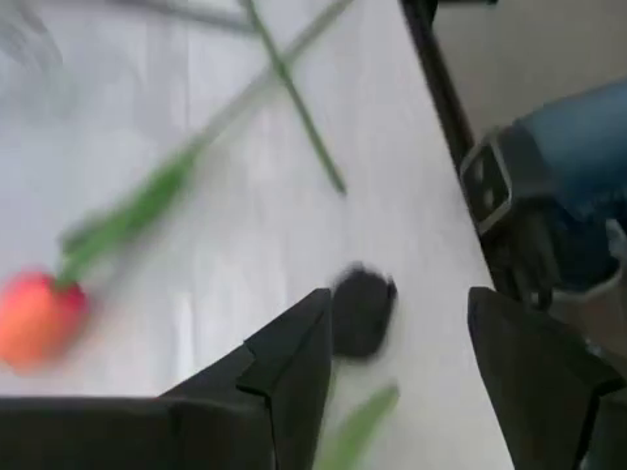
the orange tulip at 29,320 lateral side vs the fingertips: left
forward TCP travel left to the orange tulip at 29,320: 69 millimeters
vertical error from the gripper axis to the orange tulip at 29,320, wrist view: down by 44 millimeters
